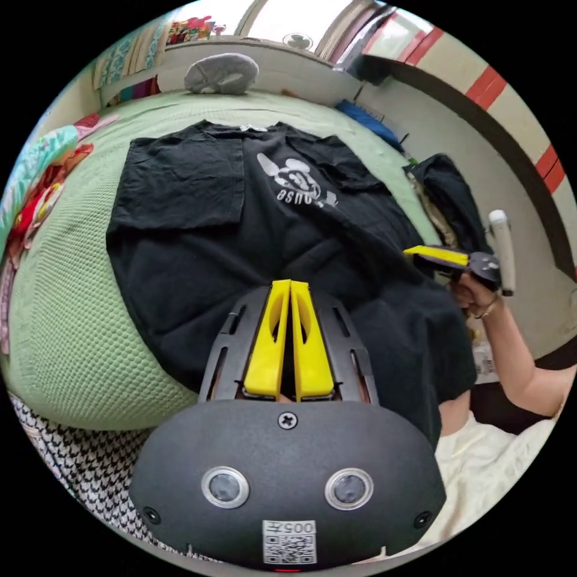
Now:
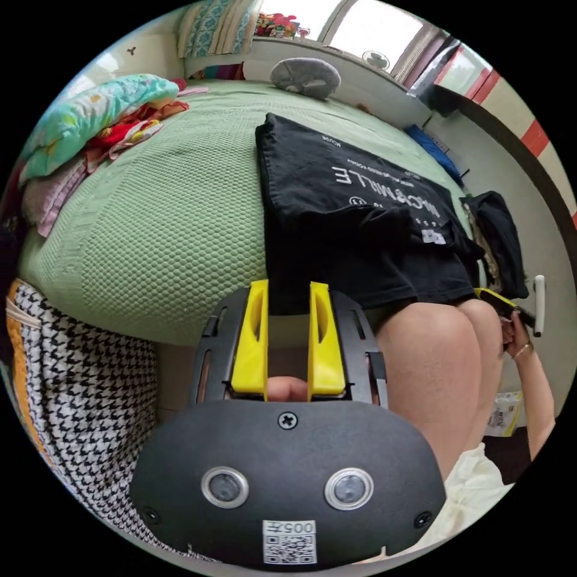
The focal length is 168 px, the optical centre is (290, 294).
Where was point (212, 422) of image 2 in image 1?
on the gripper
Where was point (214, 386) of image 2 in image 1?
on the gripper
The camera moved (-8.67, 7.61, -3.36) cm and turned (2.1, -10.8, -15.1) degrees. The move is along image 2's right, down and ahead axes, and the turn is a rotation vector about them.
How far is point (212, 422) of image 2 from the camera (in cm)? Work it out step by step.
Same point in image 1: it moves with the camera, so can't triangulate
Depth ≈ 4.4 cm
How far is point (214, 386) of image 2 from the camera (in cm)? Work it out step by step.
Same point in image 1: it moves with the camera, so can't triangulate
Depth ≈ 6.1 cm
